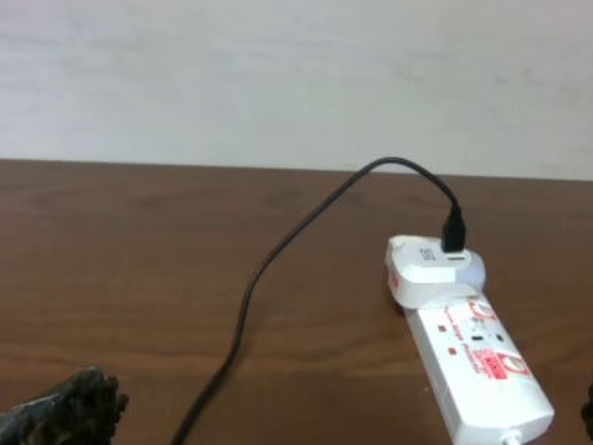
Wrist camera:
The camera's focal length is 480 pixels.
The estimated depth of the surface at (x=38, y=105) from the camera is 58 cm.
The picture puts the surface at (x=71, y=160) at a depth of 61 cm.
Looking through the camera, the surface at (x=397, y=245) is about 36 cm away.
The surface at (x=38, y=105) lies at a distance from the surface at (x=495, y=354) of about 55 cm.
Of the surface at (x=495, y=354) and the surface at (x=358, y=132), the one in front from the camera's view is the surface at (x=495, y=354).
